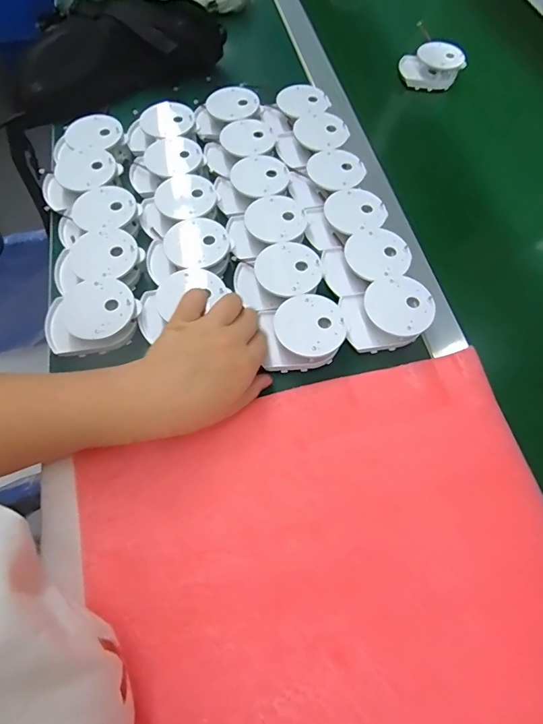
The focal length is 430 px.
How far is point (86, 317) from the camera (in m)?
0.373
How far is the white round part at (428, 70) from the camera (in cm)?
60.7
